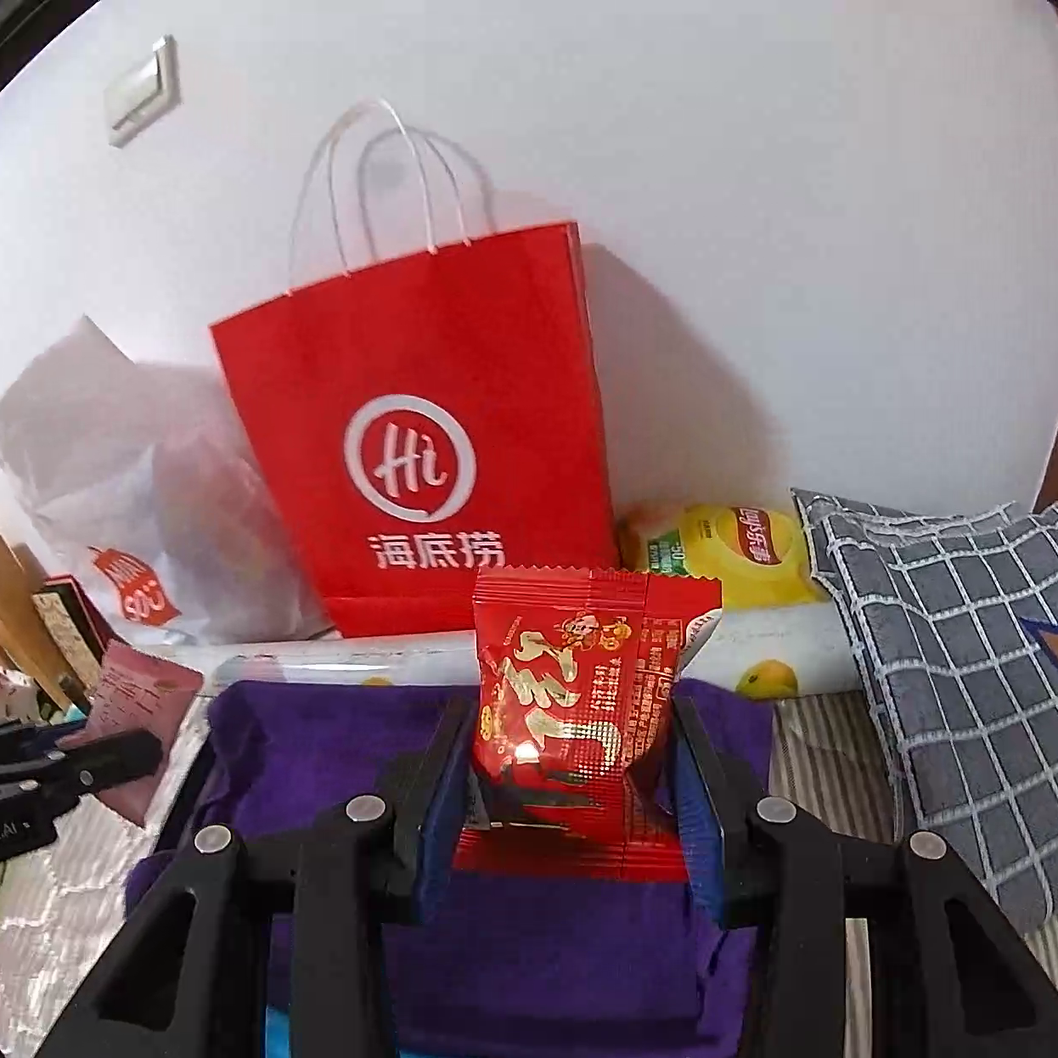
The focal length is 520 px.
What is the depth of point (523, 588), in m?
0.109
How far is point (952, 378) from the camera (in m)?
0.321
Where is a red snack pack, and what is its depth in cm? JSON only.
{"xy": [591, 697], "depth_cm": 10.0}
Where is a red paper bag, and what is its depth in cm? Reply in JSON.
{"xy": [425, 424], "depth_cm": 27.3}
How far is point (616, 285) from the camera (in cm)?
31.4
